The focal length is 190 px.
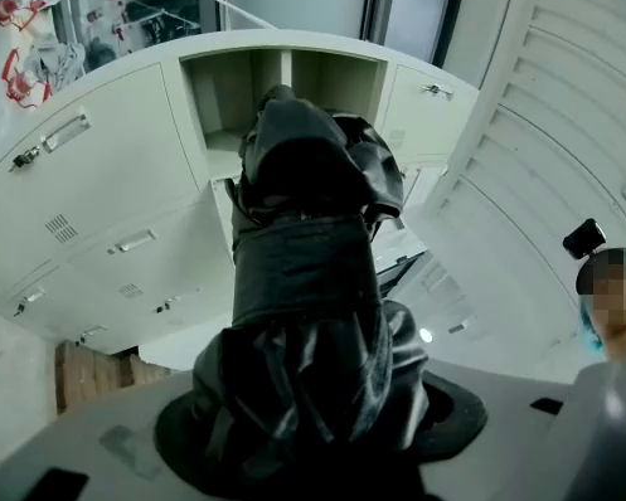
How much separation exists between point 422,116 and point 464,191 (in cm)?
160.8

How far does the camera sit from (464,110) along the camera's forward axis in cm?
49.5

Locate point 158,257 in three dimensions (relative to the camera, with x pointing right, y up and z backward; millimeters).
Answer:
(-389, -13, -404)

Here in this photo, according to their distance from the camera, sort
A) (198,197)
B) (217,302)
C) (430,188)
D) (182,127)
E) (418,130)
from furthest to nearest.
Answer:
(430,188), (217,302), (418,130), (198,197), (182,127)

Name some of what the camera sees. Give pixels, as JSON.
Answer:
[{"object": "umbrella", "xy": [311, 319]}]

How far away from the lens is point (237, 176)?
1.286 feet

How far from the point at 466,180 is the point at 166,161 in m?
2.200

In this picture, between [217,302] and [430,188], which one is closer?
[217,302]

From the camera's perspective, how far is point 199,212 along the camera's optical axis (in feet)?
1.291

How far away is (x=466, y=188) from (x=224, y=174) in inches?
82.35

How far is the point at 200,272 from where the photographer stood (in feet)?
1.669

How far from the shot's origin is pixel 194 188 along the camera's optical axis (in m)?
0.353

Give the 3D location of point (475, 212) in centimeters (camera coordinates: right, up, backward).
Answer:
(158.1, 39.8, -150.6)

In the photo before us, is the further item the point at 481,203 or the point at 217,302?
the point at 481,203

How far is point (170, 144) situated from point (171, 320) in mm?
596

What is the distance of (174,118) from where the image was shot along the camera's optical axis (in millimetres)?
247

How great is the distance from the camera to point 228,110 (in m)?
0.570

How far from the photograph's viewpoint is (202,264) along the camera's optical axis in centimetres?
49.5
